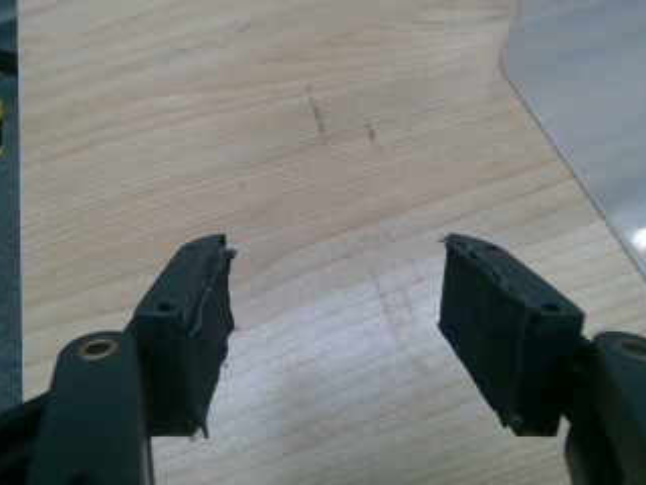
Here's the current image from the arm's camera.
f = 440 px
Input: How far does the camera sit from the surface at (x=471, y=192)? Roughly is fine.
Output: approximately 188mm
Input: Is it the surface at (x=497, y=267) or the surface at (x=600, y=380) that's closer to the camera?
Output: the surface at (x=600, y=380)
Input: Depth to the surface at (x=576, y=197), please. Roughly is fine.
Output: approximately 184mm
Input: For this image, determine the depth of the surface at (x=336, y=203). Roughly is fine.
Output: approximately 190mm
Input: For the surface at (x=424, y=255) and the surface at (x=241, y=65), whose distance to the camera is larger?
Output: the surface at (x=241, y=65)
